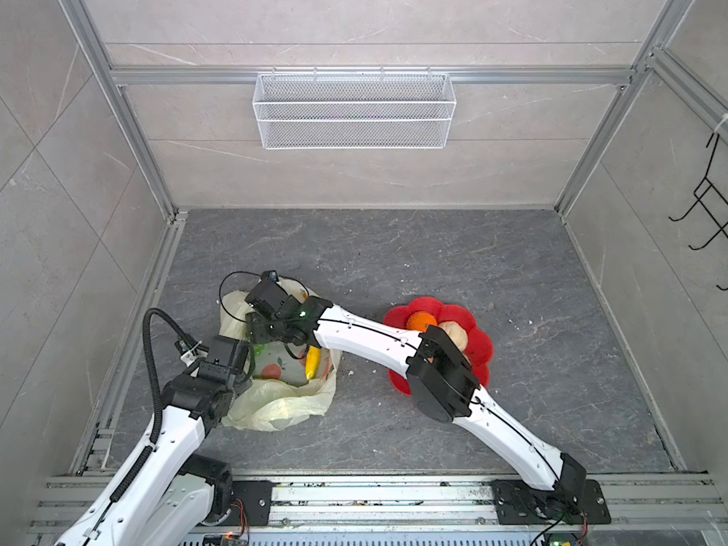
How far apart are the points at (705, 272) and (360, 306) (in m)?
0.706
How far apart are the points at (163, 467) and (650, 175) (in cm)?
108.4
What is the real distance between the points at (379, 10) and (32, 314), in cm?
87.2
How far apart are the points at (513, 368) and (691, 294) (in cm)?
38.1
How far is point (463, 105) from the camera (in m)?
1.005
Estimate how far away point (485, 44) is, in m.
0.892
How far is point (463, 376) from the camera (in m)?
0.637
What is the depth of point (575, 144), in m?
1.103
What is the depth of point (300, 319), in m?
0.708
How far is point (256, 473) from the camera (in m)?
0.799
